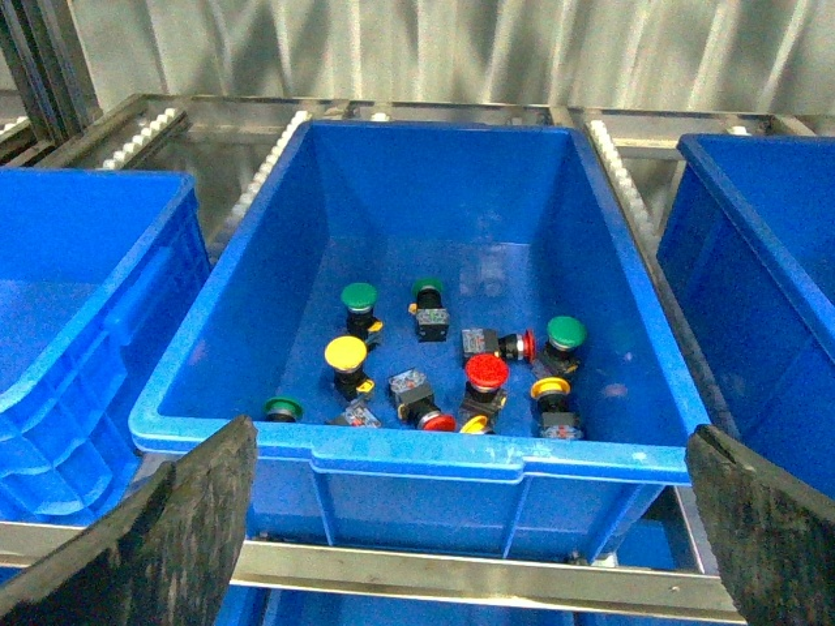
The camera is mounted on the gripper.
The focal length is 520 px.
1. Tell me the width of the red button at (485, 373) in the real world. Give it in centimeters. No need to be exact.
Roughly 4 centimeters.
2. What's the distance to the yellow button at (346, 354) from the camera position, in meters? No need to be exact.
Its depth is about 0.52 meters.
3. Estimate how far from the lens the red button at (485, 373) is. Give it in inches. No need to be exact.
The red button at (485, 373) sits about 19 inches away.
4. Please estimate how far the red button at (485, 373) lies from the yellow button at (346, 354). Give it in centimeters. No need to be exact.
They're about 14 centimeters apart.
